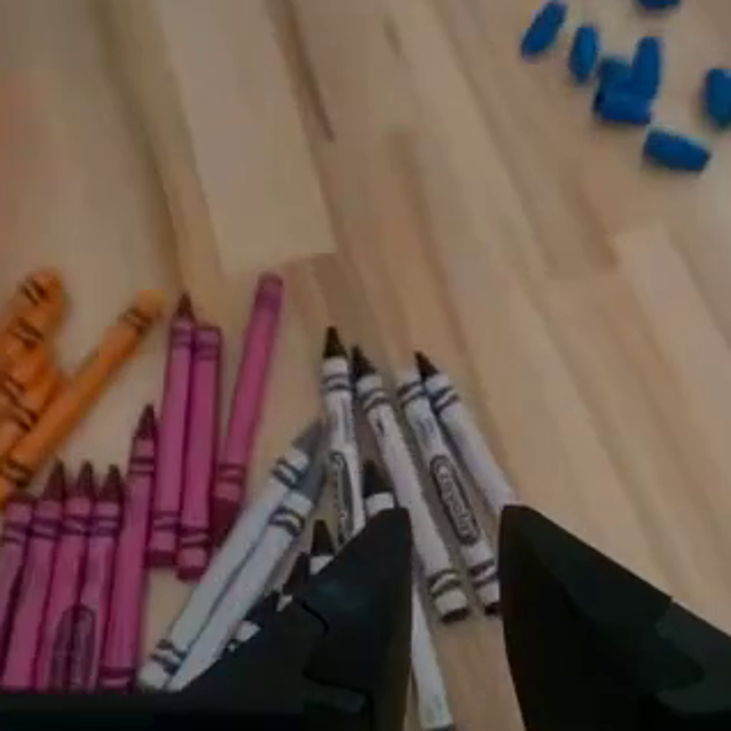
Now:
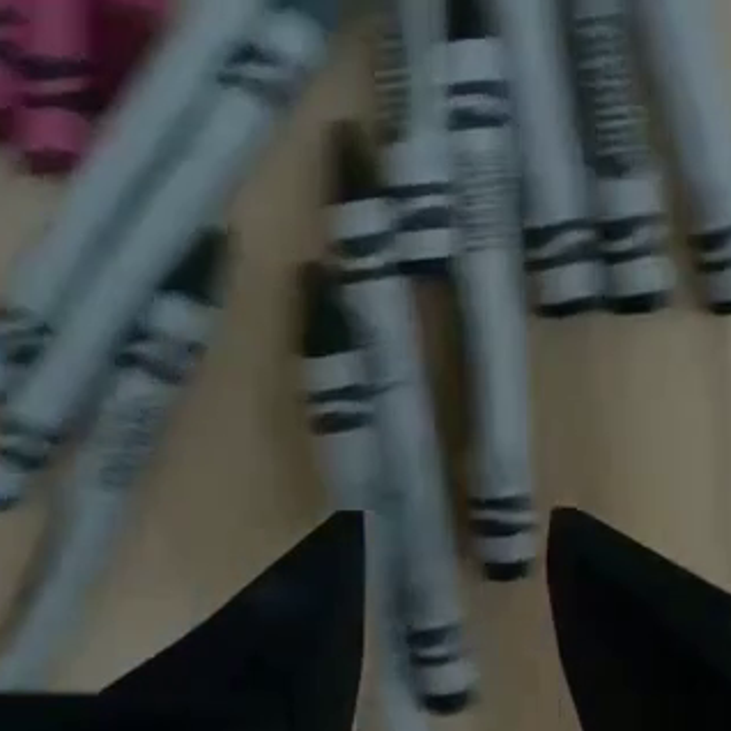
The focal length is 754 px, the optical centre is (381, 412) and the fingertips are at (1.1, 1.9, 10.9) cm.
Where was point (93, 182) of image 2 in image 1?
[210, 578]
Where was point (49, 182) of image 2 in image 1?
[190, 582]
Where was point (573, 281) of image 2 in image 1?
[453, 600]
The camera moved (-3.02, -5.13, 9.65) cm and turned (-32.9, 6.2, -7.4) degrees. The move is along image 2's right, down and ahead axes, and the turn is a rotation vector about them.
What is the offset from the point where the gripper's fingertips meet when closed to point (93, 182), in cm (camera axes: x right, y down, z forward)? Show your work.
Same point in image 1: (210, 578)
Lens distortion: small
With the camera's turn undone = (210, 578) rotated by (32.9, -6.2, 7.4) degrees = (116, 97)
Disparity in y = 97 - 182 = -85 px
Pixels from centre = 97 - 412 = -315 px
Depth = (focal length * move down - pixels from centre * move ahead) / disparity = (754 * (-5.13) - (-315) * 9.65) / (-85) = (-3868.02 - (-3039.75)) / (-85) = -828.27 / (-85) = 9.7 cm
Right of the camera = (x - centre x) * depth / focal length = (93 - 381) * 9.7 / 754 = -3.7 cm
Down from the camera = (y - centre y) * depth / focal length = (182 - 412) * 9.7 / 754 = -3.0 cm
From the fingertips = (right, down, depth) - fingertips = (-3.7, -3.0, 9.7) - (1.1, 1.9, 10.9) = (-4.8, -4.9, -1.2) cm
Between the fingers? no
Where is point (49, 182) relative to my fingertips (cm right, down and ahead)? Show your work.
Same point in image 1: (190, 582)
Lens distortion: small
With the camera's turn undone = (190, 582) rotated by (32.9, -6.2, 7.4) degrees = (94, 98)
Disparity in y = 98 - 182 = -84 px
Pixels from centre = 98 - 412 = -314 px
Depth = (focal length * move down - pixels from centre * move ahead) / disparity = (754 * (-5.13) - (-314) * 9.65) / (-84) = (-3868.02 - (-3030.1)) / (-84) = -837.92 / (-84) = 10.0 cm
Right of the camera = (x - centre x) * depth / focal length = (49 - 381) * 10.0 / 754 = -4.4 cm
Down from the camera = (y - centre y) * depth / focal length = (182 - 412) * 10.0 / 754 = -3.1 cm
From the fingertips = (right, down, depth) - fingertips = (-4.4, -3.1, 10.0) - (1.1, 1.9, 10.9) = (-5.5, -5.0, -0.9) cm
Between the fingers? no
